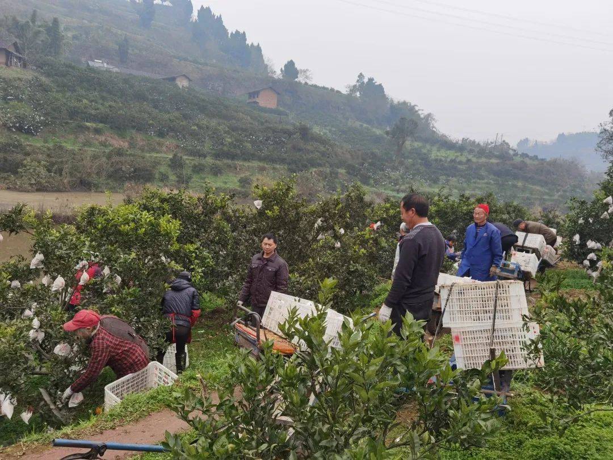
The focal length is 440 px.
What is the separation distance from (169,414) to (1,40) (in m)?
52.9

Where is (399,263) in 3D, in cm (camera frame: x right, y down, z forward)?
(74, 27, 347)

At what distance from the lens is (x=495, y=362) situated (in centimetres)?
202

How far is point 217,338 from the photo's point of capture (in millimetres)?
7168

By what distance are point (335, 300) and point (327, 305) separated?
4.93m

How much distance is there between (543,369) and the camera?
2.80 m

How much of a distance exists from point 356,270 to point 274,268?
2.45 meters

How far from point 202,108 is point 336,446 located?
5138 centimetres

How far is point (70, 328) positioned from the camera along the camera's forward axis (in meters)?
3.91

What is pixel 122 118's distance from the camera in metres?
37.8

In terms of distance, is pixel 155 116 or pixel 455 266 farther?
pixel 155 116

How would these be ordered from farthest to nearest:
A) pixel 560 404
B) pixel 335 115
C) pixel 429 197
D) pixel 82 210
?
1. pixel 335 115
2. pixel 429 197
3. pixel 82 210
4. pixel 560 404

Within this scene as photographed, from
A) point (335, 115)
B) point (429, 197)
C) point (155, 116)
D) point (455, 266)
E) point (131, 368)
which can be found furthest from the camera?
point (335, 115)

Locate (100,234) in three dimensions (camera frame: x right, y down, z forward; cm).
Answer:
(-253, 6, 535)

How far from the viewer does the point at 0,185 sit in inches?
956

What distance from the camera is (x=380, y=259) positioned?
1171 centimetres

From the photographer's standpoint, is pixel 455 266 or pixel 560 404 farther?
pixel 455 266

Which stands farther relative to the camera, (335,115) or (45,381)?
(335,115)

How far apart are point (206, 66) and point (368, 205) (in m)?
74.4

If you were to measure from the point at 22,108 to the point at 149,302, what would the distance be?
36578 mm

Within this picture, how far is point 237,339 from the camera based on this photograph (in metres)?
4.55

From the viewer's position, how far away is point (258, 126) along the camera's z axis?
47.9m

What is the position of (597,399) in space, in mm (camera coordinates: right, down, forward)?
(1638, 952, 2447)
